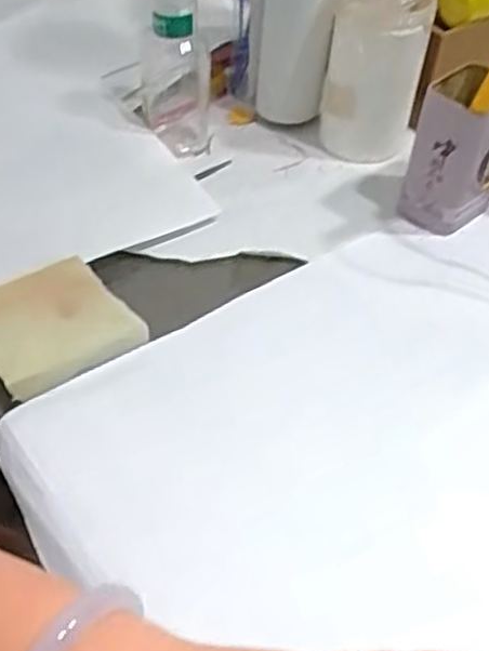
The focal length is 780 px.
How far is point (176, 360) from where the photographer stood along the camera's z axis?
23.66 inches

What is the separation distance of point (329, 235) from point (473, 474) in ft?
0.818

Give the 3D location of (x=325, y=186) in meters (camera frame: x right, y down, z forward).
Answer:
(0.072, -0.126, 0.750)

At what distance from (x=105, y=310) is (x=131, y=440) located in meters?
0.100

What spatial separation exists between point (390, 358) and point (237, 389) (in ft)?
0.390

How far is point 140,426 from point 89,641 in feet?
1.027

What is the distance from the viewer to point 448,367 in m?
0.605

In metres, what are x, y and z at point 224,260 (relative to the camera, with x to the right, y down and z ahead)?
(-0.018, -0.055, 0.676)

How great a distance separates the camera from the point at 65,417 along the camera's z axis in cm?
55.8

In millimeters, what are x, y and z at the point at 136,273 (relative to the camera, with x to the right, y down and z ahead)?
(-94, -45, 677)

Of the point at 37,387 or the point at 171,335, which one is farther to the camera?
the point at 171,335

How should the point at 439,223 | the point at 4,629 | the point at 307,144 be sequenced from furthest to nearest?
the point at 307,144 > the point at 439,223 > the point at 4,629

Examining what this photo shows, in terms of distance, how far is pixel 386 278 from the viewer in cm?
65.6

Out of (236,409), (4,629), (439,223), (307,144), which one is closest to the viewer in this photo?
(4,629)

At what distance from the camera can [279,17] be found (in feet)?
2.515

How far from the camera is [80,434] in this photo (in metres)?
0.560

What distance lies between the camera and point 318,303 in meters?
0.638

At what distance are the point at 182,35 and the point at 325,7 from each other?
0.130 meters

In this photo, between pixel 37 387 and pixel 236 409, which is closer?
pixel 37 387

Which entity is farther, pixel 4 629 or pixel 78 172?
pixel 78 172

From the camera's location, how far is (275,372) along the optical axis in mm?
609

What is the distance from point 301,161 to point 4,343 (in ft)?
1.194

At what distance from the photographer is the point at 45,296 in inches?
23.62
